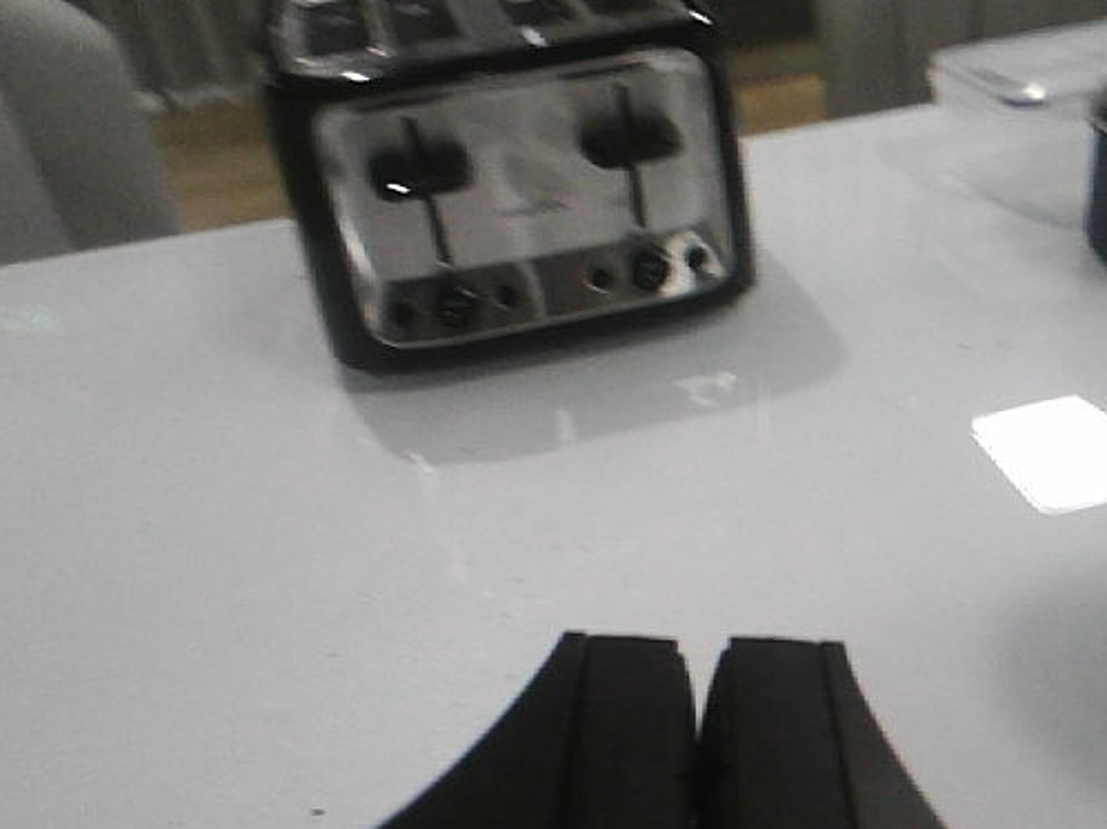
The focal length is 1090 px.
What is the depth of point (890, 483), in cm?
54.1
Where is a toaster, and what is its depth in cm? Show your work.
Position in the image: (505, 174)
Edge pixels: (285, 187), (736, 126)
Apparent size = √((736 - 285)² + (187 - 126)²) = 455 px
Physical size ≈ 24.7 cm
Distance from the camera = focal length × physical size / apparent size = 1090 × 24.7 / 455 = 59.2 cm
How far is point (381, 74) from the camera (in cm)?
56.6
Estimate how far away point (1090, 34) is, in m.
0.858
